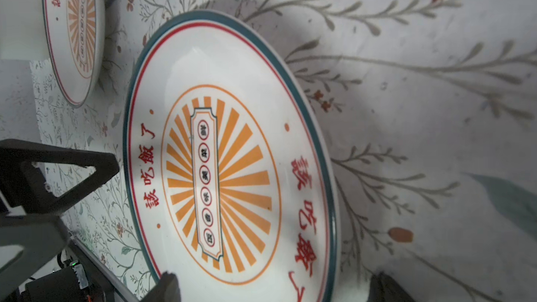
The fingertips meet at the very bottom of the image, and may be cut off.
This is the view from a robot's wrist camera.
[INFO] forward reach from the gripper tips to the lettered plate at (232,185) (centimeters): 5
